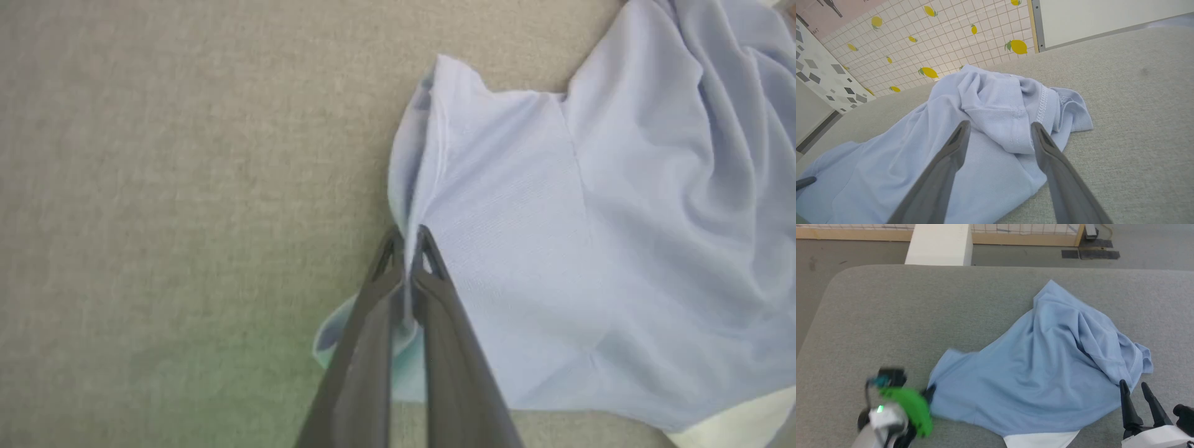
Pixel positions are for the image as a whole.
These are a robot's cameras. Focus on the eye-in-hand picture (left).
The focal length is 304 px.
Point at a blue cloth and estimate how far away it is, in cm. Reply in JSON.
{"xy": [559, 206], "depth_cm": 14.2}
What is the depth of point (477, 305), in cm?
12.0
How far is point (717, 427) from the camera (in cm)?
14.5
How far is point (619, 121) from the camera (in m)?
0.16
